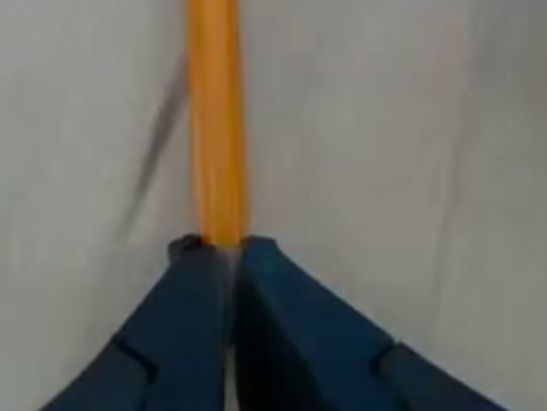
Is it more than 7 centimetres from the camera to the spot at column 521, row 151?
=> Yep.
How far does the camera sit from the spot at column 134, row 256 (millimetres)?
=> Roughly 97 millimetres.
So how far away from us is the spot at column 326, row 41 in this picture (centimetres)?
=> 10.4 centimetres or so.
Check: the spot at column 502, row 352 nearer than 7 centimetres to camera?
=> Nope.
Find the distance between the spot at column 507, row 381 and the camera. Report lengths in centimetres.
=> I'd say 9.9 centimetres.
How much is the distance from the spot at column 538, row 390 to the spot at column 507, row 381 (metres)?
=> They're about 0.004 metres apart.
